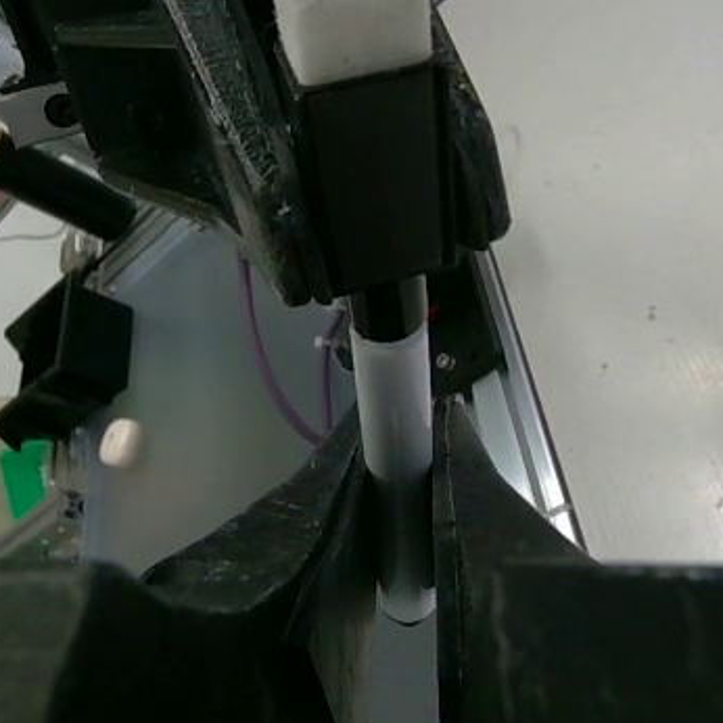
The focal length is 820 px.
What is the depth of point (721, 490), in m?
0.40
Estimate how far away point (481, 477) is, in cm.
10.5
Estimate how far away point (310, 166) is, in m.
0.07
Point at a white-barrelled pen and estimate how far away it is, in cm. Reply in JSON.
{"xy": [398, 412], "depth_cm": 10.4}
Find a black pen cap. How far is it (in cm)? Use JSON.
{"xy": [368, 161], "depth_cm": 7.4}
